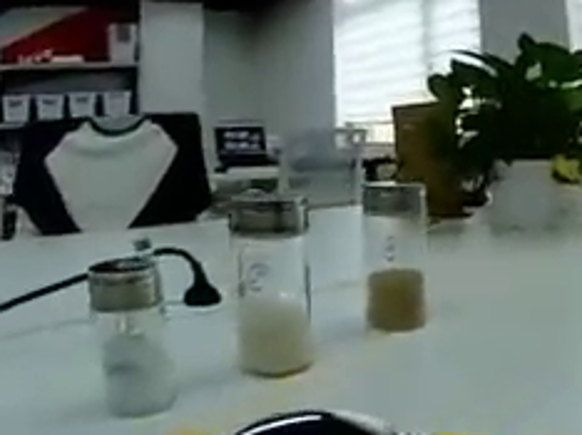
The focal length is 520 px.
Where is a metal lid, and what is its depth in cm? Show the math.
Location: (274, 215)
Endpoints: (230, 215), (307, 215)
Span in pixels = 307 - 230 = 77 px
True span: about 5.1 cm
Depth = focal length * true span / span in pixels = 520 * 5.1 / 77 = 34.4 cm
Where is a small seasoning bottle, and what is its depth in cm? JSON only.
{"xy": [125, 287], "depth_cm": 27.7}
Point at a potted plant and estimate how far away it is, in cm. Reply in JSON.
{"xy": [540, 108], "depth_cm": 84.6}
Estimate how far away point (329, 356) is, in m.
0.383
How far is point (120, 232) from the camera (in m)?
1.015
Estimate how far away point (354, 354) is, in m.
0.386
